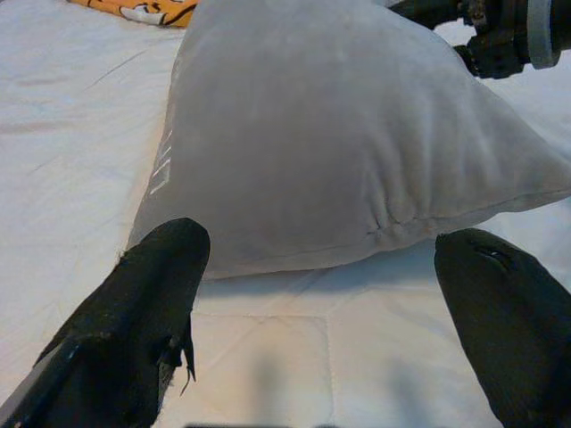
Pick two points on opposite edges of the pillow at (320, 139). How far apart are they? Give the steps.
Real size ≈ 22.3 cm
Edges: (162, 139), (542, 139)
Apparent size = 542 − 162 = 380 px
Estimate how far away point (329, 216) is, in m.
0.198
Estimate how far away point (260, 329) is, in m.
0.246
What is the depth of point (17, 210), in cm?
35.2
